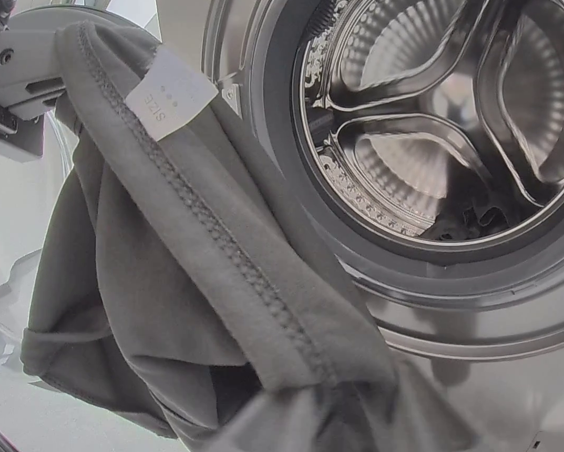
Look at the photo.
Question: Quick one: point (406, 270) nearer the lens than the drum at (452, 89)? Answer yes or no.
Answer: Yes.

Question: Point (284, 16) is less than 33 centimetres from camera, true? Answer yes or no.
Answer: Yes.

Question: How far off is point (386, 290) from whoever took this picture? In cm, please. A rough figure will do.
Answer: It's roughly 25 centimetres from the lens.

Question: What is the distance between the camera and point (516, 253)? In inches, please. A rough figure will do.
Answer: 7 inches from the camera.

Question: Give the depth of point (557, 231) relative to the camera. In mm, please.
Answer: Approximately 141 millimetres.

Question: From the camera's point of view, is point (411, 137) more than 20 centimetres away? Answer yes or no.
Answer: Yes.

